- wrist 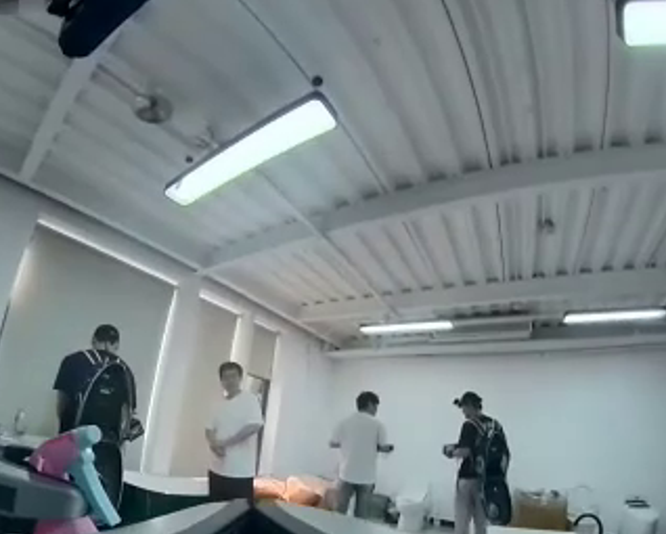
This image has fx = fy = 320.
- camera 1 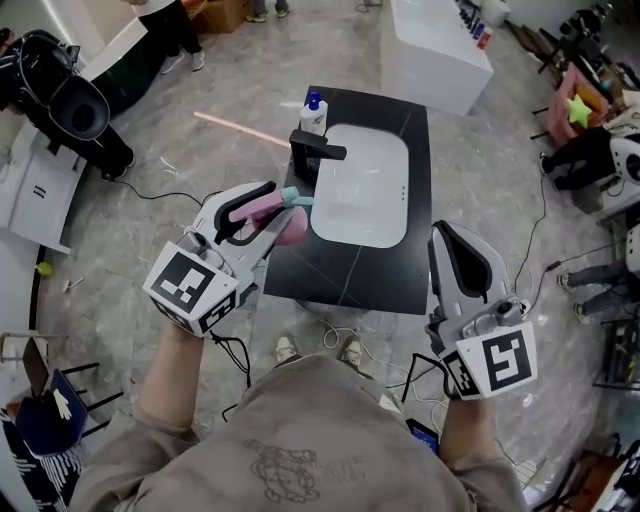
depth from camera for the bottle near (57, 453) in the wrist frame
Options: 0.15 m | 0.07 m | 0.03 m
0.15 m
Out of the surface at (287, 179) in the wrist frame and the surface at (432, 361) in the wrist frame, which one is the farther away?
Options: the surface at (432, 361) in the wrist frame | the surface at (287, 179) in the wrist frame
the surface at (432, 361) in the wrist frame
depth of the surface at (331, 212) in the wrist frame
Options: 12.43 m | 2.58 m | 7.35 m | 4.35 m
2.58 m
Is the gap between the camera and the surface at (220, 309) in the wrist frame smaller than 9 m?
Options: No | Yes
Yes
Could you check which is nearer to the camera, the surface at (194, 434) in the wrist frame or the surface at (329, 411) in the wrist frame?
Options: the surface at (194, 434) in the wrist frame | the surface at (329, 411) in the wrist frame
the surface at (194, 434) in the wrist frame
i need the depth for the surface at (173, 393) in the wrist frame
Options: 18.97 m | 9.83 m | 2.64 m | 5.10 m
2.64 m
